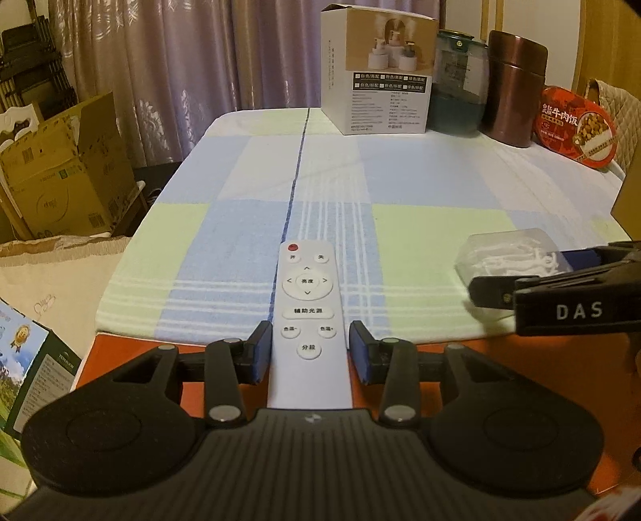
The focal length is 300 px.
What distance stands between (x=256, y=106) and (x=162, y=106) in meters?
0.481

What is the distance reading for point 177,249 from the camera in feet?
0.745

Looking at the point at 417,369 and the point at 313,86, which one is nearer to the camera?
the point at 417,369

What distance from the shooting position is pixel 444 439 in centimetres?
4.9

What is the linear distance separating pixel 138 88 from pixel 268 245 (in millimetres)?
1393

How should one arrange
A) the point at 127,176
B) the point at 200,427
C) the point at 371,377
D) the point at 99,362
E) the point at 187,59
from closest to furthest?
the point at 200,427 → the point at 371,377 → the point at 99,362 → the point at 127,176 → the point at 187,59

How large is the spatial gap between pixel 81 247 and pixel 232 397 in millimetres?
863

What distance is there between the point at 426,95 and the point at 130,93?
1370 millimetres

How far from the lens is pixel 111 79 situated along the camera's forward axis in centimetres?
100.2

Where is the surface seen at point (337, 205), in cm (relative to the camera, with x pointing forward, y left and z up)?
(26.6, -2.2, 4.5)

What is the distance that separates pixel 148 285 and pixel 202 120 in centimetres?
129.2

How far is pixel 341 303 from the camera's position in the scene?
0.188m

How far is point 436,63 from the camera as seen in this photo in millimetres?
336

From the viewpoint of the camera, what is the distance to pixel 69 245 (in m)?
0.661

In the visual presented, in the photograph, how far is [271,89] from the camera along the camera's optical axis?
1.137m

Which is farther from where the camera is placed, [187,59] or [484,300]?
[187,59]

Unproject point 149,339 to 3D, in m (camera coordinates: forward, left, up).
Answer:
(0.169, 0.107, -0.055)

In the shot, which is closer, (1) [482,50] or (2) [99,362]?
(2) [99,362]

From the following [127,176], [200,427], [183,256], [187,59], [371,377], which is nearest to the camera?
[200,427]

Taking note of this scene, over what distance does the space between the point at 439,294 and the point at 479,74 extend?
1.247ft

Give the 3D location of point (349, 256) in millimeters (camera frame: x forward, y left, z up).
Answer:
(219, -26, -1)

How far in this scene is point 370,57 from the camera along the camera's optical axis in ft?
1.032

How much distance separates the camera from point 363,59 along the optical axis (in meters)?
0.316
